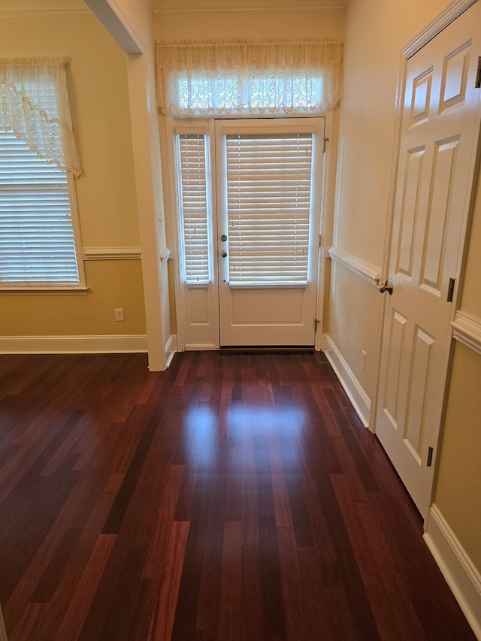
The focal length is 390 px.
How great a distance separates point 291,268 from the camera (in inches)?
141

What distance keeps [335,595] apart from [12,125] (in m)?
3.85

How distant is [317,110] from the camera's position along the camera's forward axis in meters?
3.19

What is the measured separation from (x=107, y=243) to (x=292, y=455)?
2465mm

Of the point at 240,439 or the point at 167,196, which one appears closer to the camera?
the point at 240,439

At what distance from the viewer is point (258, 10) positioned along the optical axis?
2.99 meters

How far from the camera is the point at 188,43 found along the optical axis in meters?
3.04

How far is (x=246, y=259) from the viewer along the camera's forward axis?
141 inches

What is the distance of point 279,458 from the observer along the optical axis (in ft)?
7.11

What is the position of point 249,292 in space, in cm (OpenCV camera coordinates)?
(9, -26, 368)

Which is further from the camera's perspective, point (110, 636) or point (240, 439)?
point (240, 439)

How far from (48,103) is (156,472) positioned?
9.97 ft

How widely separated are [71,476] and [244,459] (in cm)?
93

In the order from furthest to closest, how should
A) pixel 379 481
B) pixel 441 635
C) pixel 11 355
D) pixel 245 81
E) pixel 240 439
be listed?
pixel 11 355, pixel 245 81, pixel 240 439, pixel 379 481, pixel 441 635

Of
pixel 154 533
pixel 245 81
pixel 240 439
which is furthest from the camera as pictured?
pixel 245 81

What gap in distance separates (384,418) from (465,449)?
0.85m

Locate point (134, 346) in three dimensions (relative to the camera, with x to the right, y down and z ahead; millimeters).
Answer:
(-1025, 248, 3748)

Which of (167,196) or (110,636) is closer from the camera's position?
(110,636)

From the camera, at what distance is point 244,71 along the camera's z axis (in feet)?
10.1

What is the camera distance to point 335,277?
3.39 m

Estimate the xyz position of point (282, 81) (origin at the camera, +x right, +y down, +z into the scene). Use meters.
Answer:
(0.34, -1.91, 3.09)

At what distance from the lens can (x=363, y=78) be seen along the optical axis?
257 cm

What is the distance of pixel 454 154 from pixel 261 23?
241 cm
